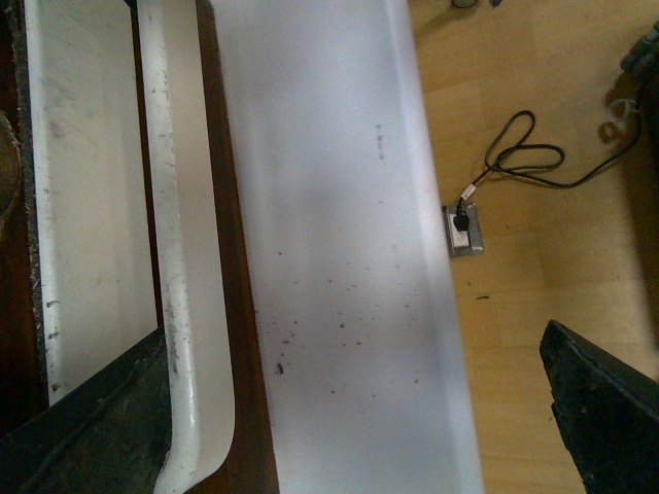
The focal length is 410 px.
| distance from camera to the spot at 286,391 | 10.9 in |
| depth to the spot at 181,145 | 3.6 in |
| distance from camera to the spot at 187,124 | 3.7 in |
